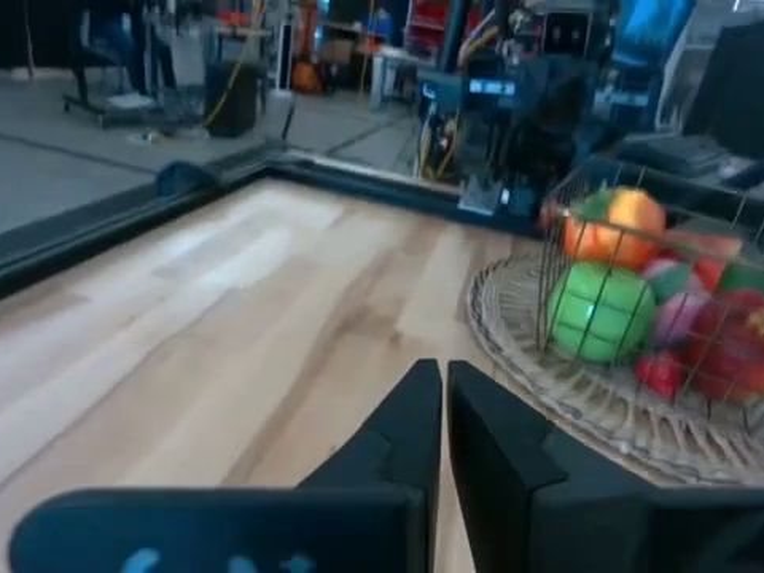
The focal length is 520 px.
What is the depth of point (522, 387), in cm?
36.4
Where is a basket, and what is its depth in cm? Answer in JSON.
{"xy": [699, 309], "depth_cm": 36.1}
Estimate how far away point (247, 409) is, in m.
0.301
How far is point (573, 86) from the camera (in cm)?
49.9
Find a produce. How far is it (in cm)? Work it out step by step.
Pixel: (600, 301)
Endpoints: (548, 300), (650, 326)
Size in pixels = sqrt((650 - 548)^2 + (326 - 300)^2) = 105 px
True size: about 7.6 cm
Distance = focal length * true size / size in pixels = 520 * 7.6 / 105 = 37.6 cm
